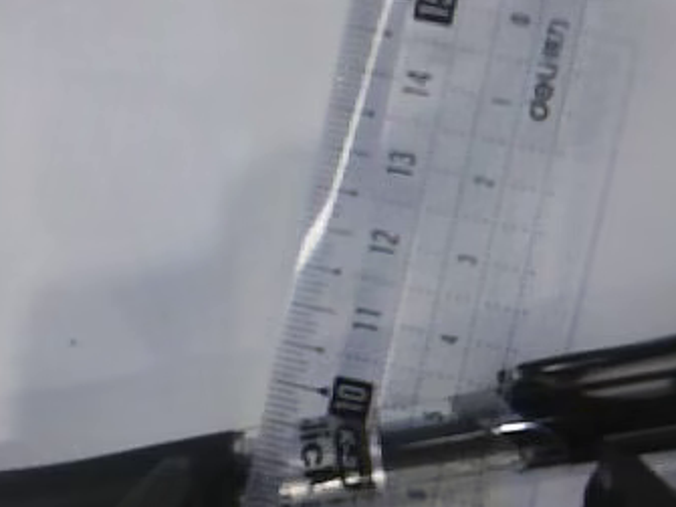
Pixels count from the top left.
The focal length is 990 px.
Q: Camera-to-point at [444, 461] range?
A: 13.1 centimeters
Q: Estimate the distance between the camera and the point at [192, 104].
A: 13.8 centimeters
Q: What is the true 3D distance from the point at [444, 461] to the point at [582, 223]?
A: 3.7 centimeters
